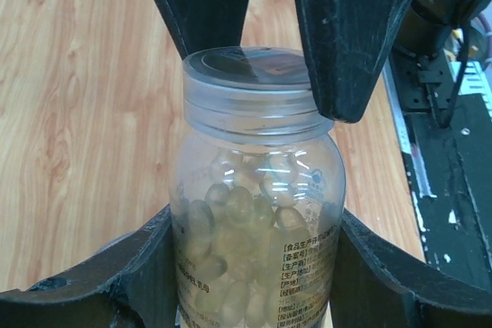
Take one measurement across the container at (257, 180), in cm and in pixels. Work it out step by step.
True span ~ 4.6 cm
Edges: (172, 209), (341, 214)
Apparent span = sqrt((341 - 172)**2 + (214 - 209)**2) = 169 px
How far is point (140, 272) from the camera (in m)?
0.084
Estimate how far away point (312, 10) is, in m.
0.072
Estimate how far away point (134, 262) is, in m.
0.087
